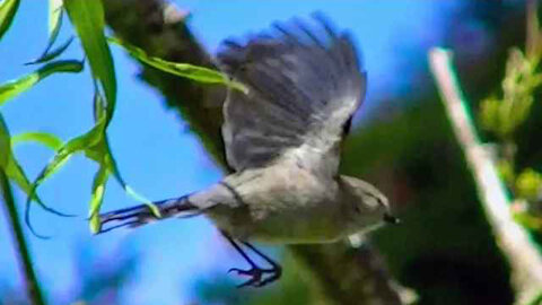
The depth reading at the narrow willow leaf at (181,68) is 22 in.
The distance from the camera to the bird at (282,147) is 28 in.
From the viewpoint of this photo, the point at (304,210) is 27 in away.
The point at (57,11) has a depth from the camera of 21 in.
